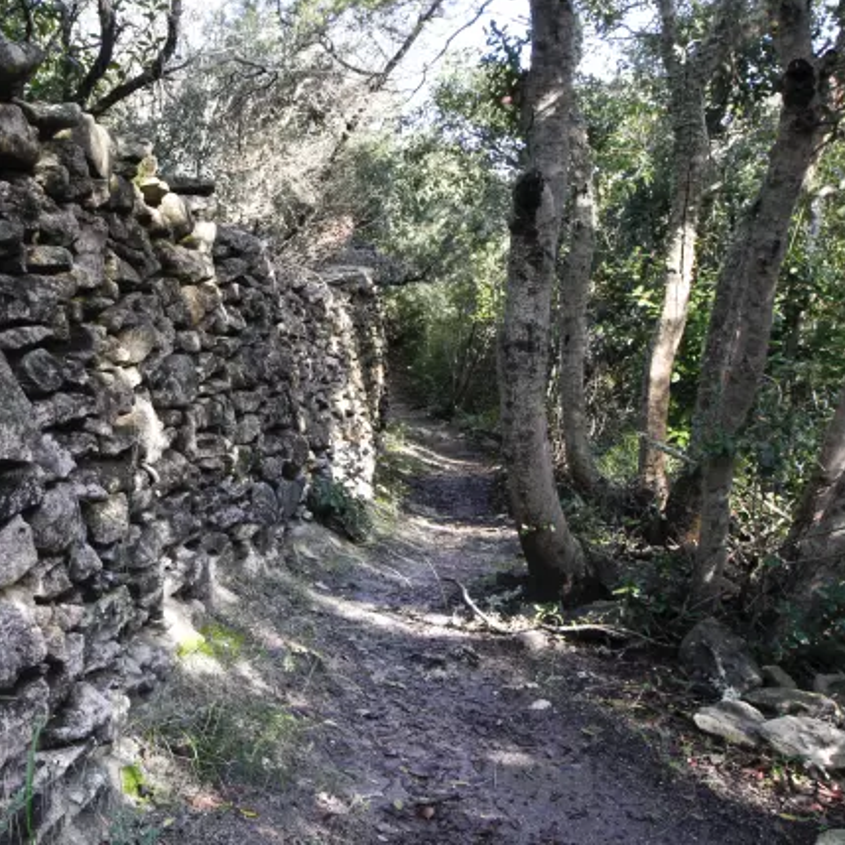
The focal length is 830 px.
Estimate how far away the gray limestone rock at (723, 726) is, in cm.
420.3
